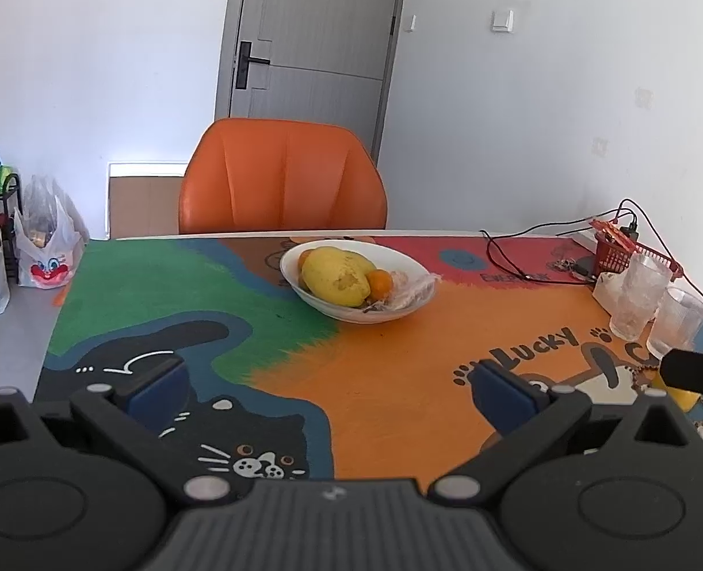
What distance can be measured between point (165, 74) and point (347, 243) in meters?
1.59

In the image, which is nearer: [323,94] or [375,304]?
[375,304]

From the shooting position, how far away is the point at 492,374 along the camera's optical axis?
0.12m

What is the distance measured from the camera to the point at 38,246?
1.52 m

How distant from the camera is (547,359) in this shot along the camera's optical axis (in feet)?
1.67

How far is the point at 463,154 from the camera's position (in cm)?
159.0

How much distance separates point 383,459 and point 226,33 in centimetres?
194.4

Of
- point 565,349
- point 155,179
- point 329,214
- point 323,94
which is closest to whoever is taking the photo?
point 565,349

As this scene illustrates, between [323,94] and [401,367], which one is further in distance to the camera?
[323,94]

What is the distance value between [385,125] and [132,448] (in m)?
2.28

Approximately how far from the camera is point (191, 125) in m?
1.82

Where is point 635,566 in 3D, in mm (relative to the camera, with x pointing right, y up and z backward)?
(39, -38, -38)

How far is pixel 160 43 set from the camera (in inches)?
61.46

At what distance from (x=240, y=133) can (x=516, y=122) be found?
93.3 centimetres

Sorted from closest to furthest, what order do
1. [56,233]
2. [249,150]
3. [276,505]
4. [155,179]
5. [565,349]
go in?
[276,505] → [565,349] → [249,150] → [56,233] → [155,179]

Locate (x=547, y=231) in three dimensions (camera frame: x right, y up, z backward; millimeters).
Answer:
(618, 162, -1235)

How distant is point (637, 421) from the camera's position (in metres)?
0.07

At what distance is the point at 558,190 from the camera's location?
1.18 metres

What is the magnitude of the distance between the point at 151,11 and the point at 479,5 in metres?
1.42

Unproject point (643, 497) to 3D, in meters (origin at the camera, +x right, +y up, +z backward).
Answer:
(0.048, -0.035, -0.051)

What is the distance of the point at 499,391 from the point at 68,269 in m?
2.01

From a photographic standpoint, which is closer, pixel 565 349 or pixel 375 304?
pixel 375 304

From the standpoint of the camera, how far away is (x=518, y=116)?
1.29m
